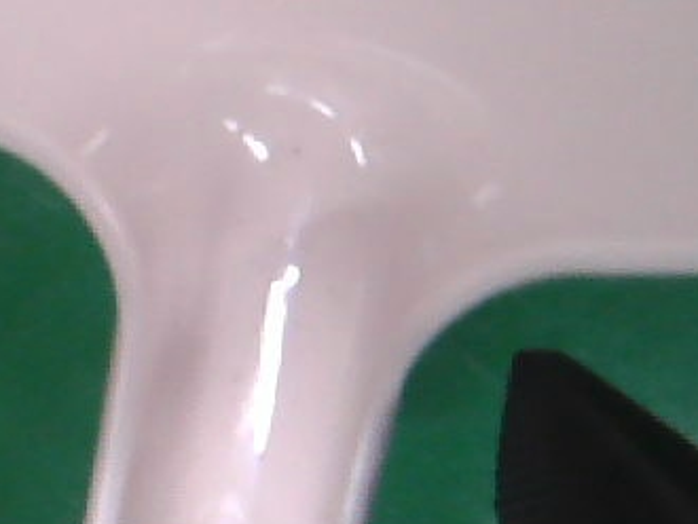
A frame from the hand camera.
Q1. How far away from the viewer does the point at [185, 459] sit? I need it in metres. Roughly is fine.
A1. 0.12 metres

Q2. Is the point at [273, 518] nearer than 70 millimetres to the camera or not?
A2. no

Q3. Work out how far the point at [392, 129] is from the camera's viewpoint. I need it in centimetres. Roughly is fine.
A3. 13 centimetres

